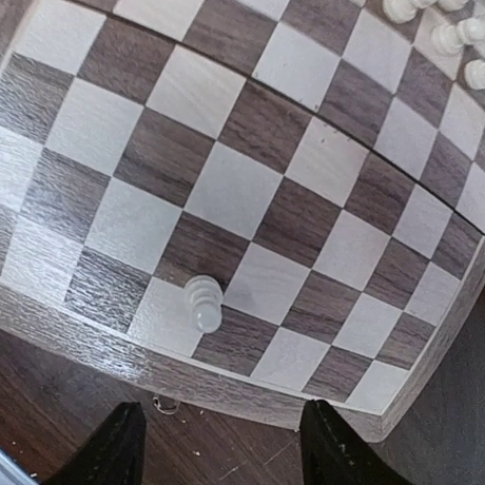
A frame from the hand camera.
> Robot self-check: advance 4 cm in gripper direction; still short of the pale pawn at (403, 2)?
yep
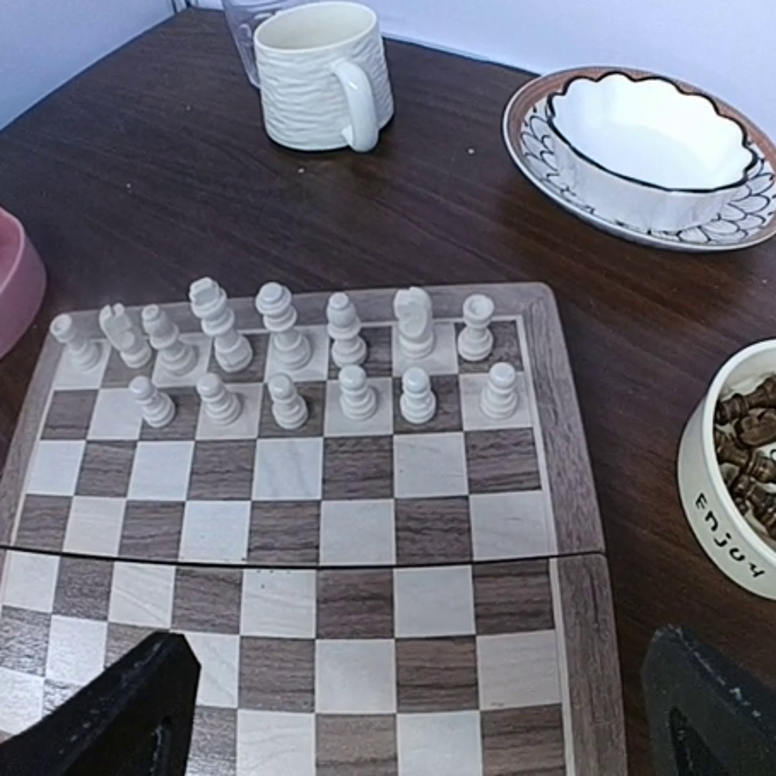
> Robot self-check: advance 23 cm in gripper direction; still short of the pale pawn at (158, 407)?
nope
